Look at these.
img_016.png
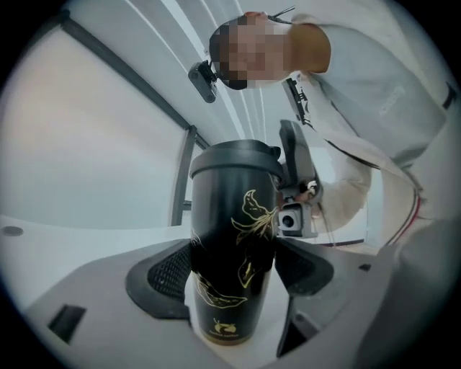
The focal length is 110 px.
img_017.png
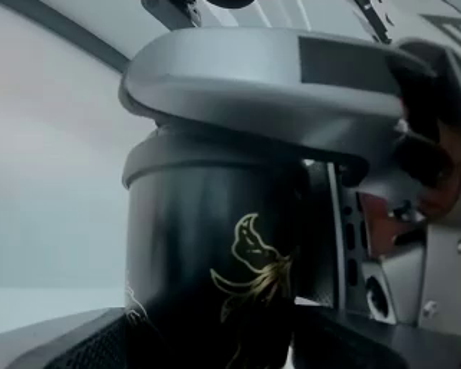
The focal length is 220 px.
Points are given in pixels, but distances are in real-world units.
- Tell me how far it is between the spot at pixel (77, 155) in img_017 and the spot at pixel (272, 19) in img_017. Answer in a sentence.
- My estimate is 46.9 in.
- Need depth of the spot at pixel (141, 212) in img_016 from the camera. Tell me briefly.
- 28.0 in from the camera.
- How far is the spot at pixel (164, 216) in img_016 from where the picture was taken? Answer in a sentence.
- That's 36.4 in.
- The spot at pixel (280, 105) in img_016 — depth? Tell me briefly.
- Around 39.5 in.
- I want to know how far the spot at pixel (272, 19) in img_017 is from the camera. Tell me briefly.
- About 40.4 in.
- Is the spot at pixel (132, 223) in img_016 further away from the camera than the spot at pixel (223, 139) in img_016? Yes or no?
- no
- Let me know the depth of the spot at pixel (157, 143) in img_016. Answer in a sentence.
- The depth is 33.7 in.
